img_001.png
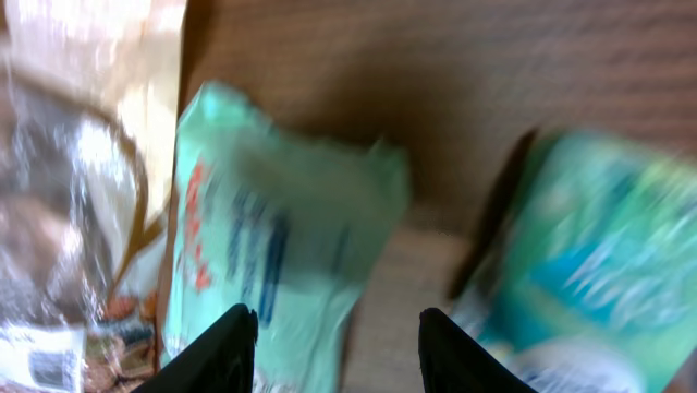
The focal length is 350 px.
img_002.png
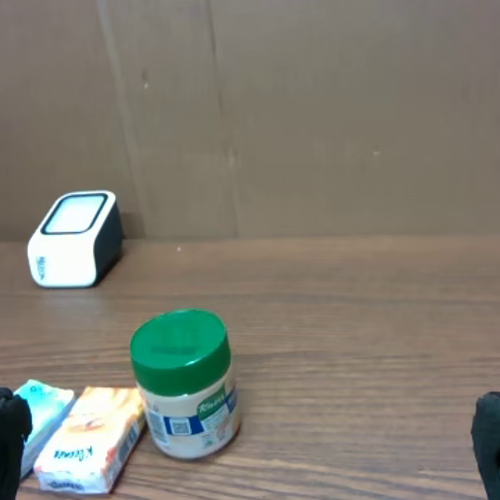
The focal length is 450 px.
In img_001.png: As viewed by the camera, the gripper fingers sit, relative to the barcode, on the right.
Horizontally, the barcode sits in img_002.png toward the left.
